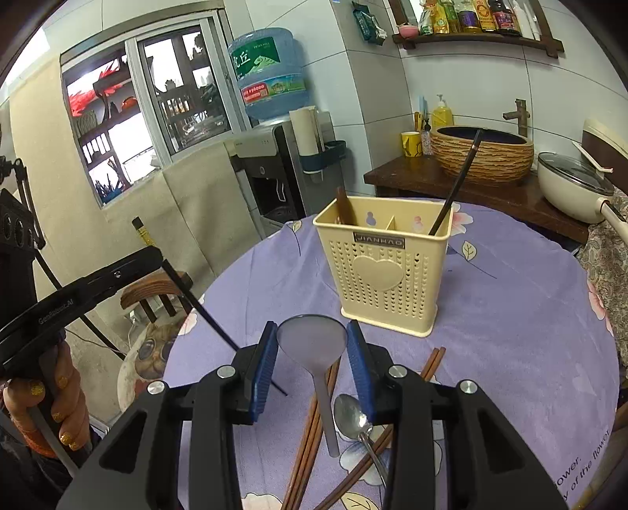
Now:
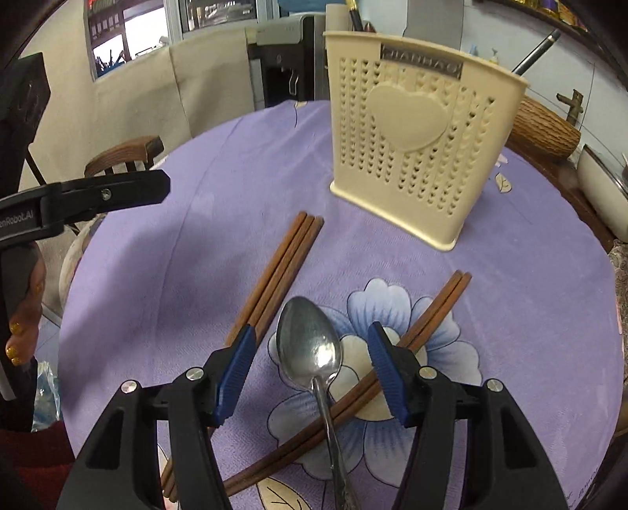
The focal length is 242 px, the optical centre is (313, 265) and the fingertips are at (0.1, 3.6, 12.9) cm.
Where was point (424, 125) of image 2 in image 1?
[390, 276]
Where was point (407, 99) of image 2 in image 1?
[376, 263]
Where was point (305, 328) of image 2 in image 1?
[348, 409]
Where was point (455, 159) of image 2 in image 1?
[414, 289]
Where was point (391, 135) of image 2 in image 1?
[373, 283]
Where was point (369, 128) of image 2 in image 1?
[358, 280]
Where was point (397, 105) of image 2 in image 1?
[371, 268]
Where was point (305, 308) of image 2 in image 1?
[346, 398]
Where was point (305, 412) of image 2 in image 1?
[359, 452]
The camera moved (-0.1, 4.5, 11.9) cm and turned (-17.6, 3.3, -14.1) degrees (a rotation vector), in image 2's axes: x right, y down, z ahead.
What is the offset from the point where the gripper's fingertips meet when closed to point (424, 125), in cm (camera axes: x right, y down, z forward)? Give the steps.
Same point in image 1: (390, 276)
Lens distortion: too large to triangulate
Estimated depth ≈ 12.4 cm
Right of the camera ≈ 7.1 cm
Down from the camera ≈ -9.0 cm
Offset = (right, down, depth) - fingertips = (7.1, -9.0, 12.4) - (0.1, 3.6, 12.9) = (7.0, -12.6, -0.5) cm
If I closed now, would that point be between the fingertips? no
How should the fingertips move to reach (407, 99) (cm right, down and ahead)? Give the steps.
Same point in image 1: (376, 263)
Lens distortion: too large to triangulate
Estimated depth ≈ 11.7 cm
Right of the camera ≈ 5.9 cm
Down from the camera ≈ -10.5 cm
Offset = (right, down, depth) - fingertips = (5.9, -10.5, 11.7) - (0.1, 3.6, 12.9) = (5.8, -14.1, -1.2) cm
If I closed now, would that point be between the fingertips? no
